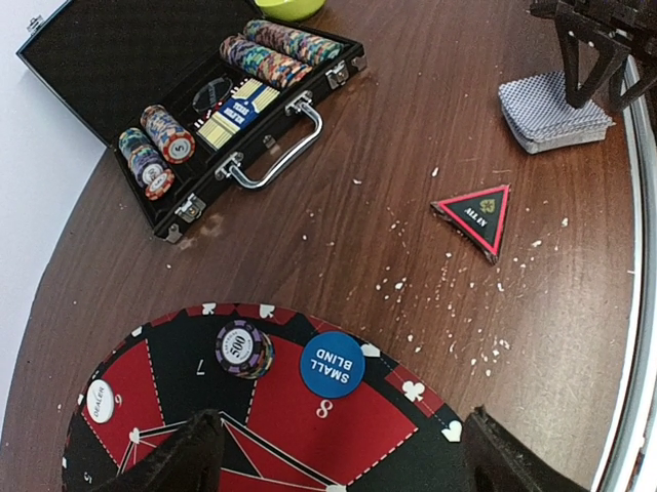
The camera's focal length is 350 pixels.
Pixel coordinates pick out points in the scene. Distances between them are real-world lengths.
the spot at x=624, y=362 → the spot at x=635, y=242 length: 4 in
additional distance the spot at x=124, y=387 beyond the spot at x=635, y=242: 3 in
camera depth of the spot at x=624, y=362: 7 in
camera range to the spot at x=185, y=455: 3 in
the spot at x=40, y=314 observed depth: 15 in
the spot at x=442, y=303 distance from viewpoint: 9 in
